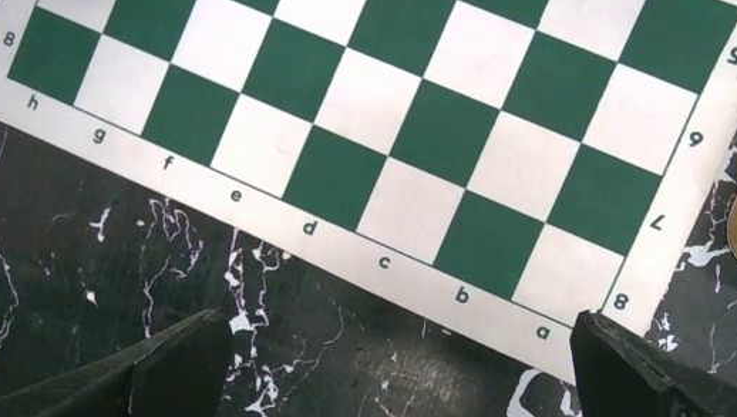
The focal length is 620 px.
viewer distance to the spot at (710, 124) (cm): 24.6
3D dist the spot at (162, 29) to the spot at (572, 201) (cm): 20.2
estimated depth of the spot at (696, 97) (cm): 24.7
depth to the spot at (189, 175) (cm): 29.3
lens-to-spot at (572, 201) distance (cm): 25.6
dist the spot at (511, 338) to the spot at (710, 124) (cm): 12.2
